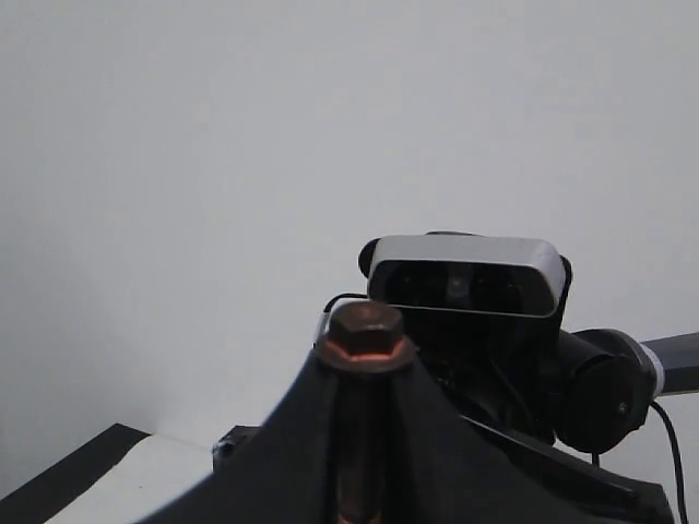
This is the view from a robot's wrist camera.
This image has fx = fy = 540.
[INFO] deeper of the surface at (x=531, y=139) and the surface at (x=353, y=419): the surface at (x=531, y=139)
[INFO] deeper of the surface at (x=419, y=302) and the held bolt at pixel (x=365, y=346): the surface at (x=419, y=302)
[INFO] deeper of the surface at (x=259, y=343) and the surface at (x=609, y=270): the surface at (x=259, y=343)
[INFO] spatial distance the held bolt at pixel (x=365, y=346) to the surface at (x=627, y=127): 55.4 cm
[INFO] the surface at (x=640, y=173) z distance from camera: 57.2 cm
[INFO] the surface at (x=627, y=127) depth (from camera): 56.3 cm
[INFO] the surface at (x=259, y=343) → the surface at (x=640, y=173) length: 50.9 cm
